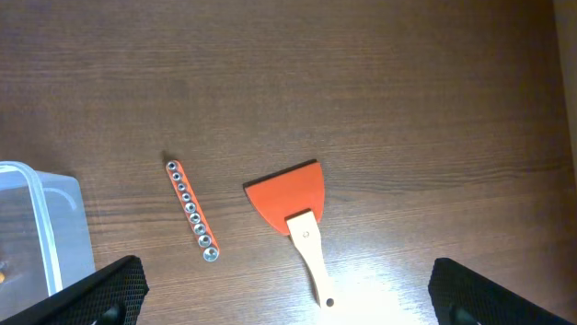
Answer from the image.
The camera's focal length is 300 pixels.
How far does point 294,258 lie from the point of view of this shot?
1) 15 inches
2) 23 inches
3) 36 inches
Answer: 1
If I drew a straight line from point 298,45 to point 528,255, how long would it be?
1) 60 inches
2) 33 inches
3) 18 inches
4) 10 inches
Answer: 3
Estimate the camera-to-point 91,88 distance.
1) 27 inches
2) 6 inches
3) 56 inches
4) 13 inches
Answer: 4
